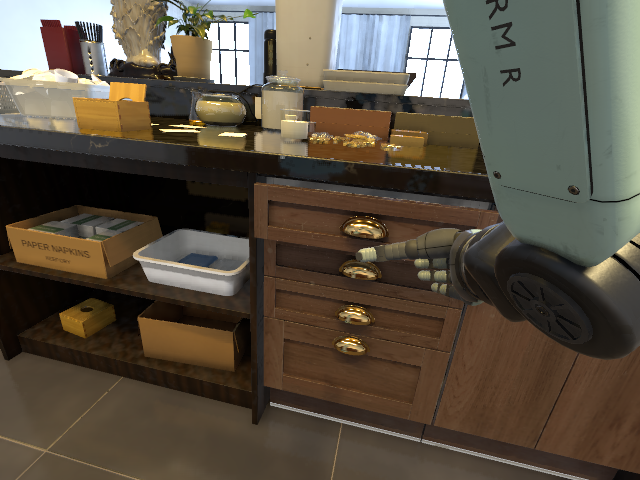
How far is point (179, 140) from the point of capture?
0.772 metres

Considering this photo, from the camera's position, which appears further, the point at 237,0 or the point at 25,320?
the point at 237,0

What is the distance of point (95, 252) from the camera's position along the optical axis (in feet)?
3.329

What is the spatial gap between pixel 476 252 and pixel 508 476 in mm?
1085

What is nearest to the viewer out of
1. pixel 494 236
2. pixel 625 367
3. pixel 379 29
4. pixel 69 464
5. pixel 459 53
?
pixel 459 53

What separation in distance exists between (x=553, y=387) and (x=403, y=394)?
0.361 metres

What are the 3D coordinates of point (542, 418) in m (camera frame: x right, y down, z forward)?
(0.565, 0.453, 0.832)

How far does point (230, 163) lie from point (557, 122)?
670 mm

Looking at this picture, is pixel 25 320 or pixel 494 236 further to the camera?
pixel 25 320

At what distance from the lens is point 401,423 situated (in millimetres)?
1026

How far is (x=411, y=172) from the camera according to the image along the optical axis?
0.634 m

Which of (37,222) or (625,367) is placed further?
(37,222)

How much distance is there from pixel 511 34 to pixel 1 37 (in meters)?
5.527

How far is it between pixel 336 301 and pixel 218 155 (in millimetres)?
454

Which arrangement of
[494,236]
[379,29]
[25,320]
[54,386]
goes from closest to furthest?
[494,236], [54,386], [25,320], [379,29]

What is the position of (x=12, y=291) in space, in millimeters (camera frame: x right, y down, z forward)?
(-1127, 189, 1201)

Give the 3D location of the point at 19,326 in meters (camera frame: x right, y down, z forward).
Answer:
(-1.140, 0.328, 1.243)

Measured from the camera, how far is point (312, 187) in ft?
2.517

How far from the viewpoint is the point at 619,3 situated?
0.276 feet

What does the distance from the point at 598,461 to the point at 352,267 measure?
81.5 cm

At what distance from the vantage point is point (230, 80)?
7123 mm

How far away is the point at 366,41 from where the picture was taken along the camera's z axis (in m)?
6.208

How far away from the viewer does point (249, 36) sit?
21.671 ft
